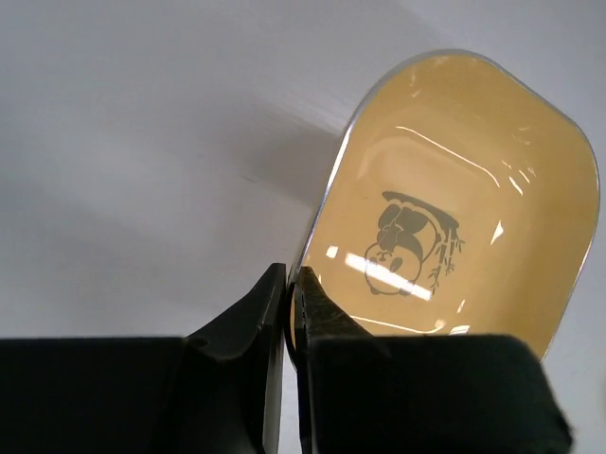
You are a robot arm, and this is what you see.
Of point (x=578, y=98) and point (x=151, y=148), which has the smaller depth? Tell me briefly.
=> In the comparison between point (x=578, y=98) and point (x=151, y=148), the closer to the camera is point (x=151, y=148).
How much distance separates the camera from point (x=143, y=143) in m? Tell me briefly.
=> In camera coordinates, point (x=143, y=143) has a depth of 0.238 meters.
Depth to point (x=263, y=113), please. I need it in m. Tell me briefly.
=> Relative to the camera, point (x=263, y=113) sits at a depth of 0.248 meters.
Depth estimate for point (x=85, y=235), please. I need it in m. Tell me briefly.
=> The range from the camera to point (x=85, y=235) is 0.240 meters.
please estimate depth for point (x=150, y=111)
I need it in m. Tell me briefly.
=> Relative to the camera, point (x=150, y=111) sits at a depth of 0.236 meters.
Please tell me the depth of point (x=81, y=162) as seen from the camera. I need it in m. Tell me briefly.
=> Seen from the camera, point (x=81, y=162) lies at a depth of 0.233 meters.
